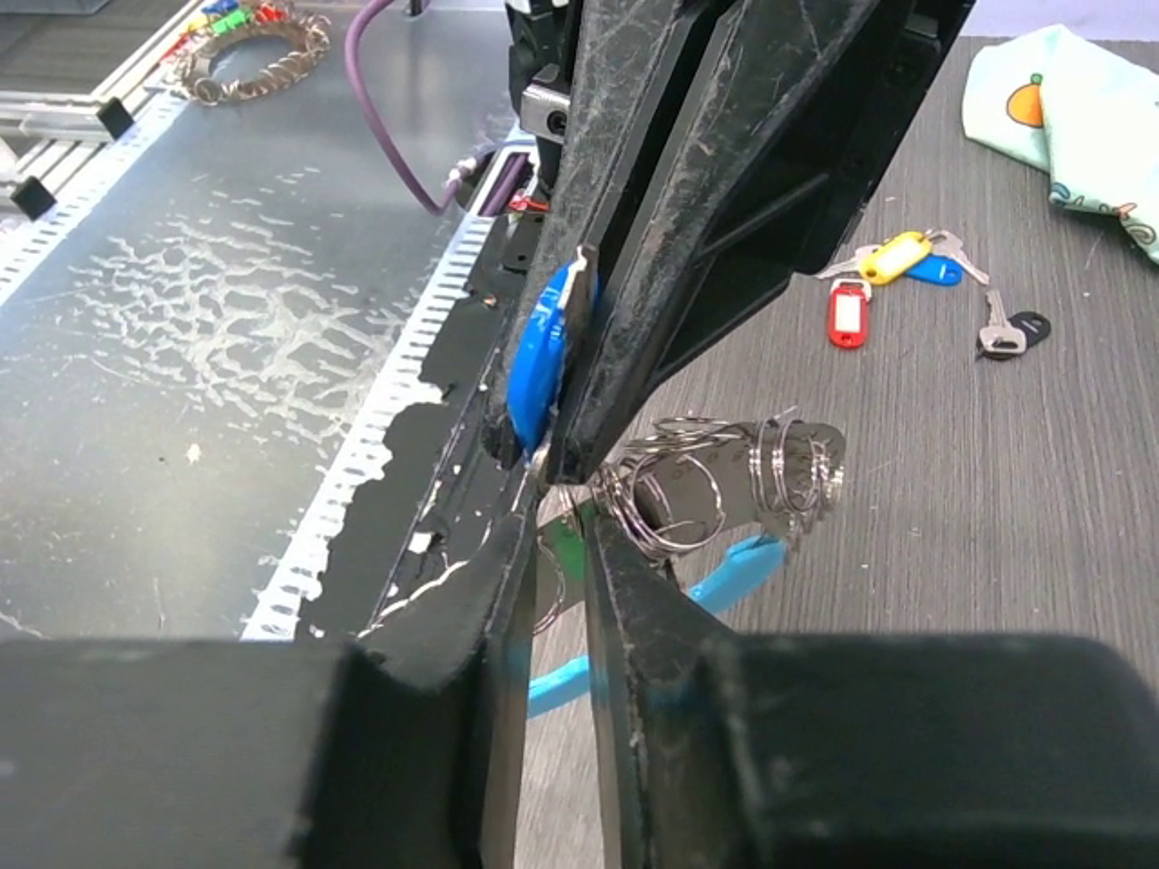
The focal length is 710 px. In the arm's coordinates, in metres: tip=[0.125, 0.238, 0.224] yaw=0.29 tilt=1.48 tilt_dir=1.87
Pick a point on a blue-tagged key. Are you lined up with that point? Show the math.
Blue-tagged key: pixel (935, 270)
Where the gripper would land if lowered straight down: (559, 527)
Gap right in the picture ≈ 0.224 m
Gap up in the picture ≈ 0.280 m
Picture right, in the arm's axes = (cos(yaw), sin(yaw)) = (cos(0.29), sin(0.29)) = (0.958, 0.286)
Picture up, in the arm's axes = (-sin(yaw), cos(yaw)) = (-0.286, 0.958)
Move = gap right · picture right + gap up · picture up = 0.224 · (0.958, 0.286) + 0.280 · (-0.286, 0.958) = (0.135, 0.332) m
Goal = tip + move = (0.125, 0.238) + (0.135, 0.332) = (0.260, 0.570) m
Length of the move = √(0.135² + 0.332²) = 0.358 m
Lined up (within 0.02 m)? 0.358 ≥ 0.02, so no
